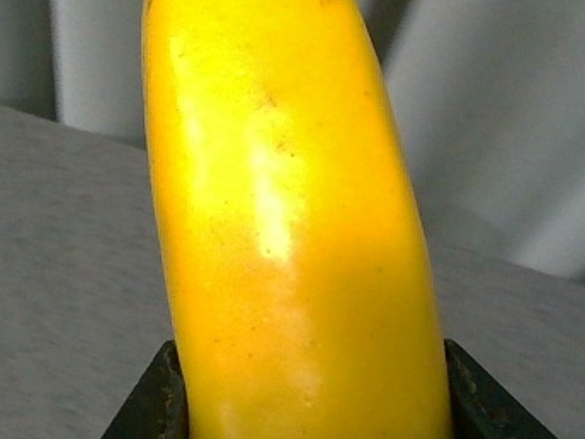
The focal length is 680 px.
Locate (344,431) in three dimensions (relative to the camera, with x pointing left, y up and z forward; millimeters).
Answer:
(-5, -23, 74)

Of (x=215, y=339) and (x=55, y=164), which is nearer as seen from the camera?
(x=215, y=339)

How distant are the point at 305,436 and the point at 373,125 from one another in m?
0.038

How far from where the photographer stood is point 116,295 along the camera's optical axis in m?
0.344

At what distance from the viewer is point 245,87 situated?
82 millimetres

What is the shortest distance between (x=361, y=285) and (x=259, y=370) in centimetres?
1.5

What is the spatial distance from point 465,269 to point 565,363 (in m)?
0.071

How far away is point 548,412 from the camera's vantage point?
358 millimetres

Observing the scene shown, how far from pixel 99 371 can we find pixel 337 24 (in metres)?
0.268

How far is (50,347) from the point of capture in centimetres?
31.9

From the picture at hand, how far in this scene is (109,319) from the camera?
1.097 feet

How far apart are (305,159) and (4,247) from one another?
0.307 meters

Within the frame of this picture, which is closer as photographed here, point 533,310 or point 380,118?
point 380,118

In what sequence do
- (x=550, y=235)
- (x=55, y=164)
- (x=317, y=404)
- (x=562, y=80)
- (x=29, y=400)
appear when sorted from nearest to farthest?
(x=317, y=404), (x=29, y=400), (x=562, y=80), (x=55, y=164), (x=550, y=235)

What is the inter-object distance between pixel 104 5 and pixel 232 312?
285mm

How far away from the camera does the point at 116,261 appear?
0.355 metres

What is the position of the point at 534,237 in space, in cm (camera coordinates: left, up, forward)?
(-14.4, -1.1, 42.1)

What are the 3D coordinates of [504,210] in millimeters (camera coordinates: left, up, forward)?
(-126, 6, 418)

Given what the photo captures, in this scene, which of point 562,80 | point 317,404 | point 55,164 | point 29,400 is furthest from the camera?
point 55,164

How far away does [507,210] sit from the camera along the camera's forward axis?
0.417 meters

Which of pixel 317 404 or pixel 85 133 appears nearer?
pixel 317 404

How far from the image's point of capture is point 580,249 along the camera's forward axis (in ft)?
1.322

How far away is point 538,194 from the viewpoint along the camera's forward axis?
0.399 meters
